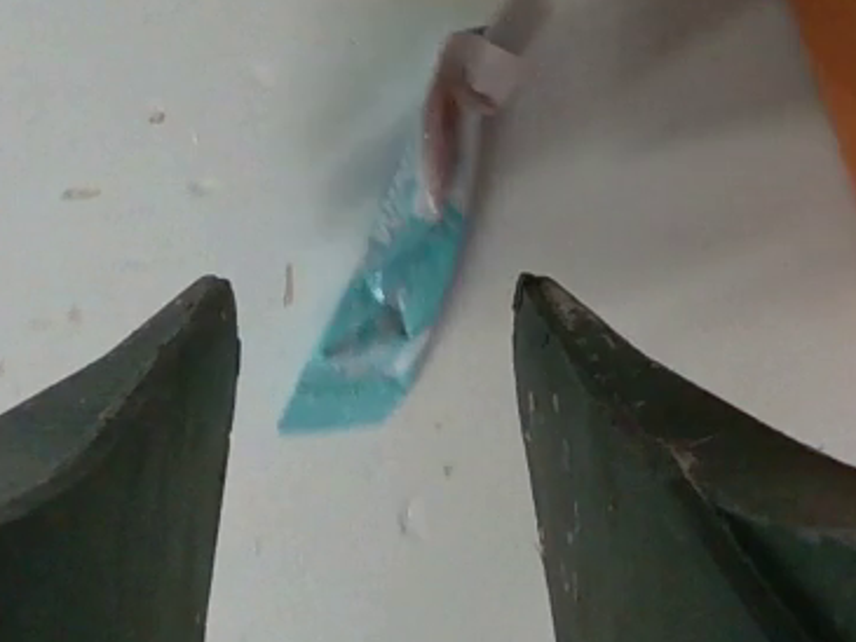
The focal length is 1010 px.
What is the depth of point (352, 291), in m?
0.17
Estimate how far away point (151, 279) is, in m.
0.17
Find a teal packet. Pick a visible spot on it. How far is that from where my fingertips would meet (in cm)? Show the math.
Where the fingertips would meet: pixel (372, 296), depth ≈ 14.9 cm
Teal packet: pixel (364, 364), depth ≈ 17.0 cm
Forward = object depth - fingertip depth = 17.0 - 14.9 = 2.1 cm
Right of the fingertips ≈ -0.1 cm
Down from the fingertips ≈ 1.4 cm
Distance = √(forward² + right² + down²) = √(2.1² + (-0.1)² + 1.4²) = 2.5 cm
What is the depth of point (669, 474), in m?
0.08
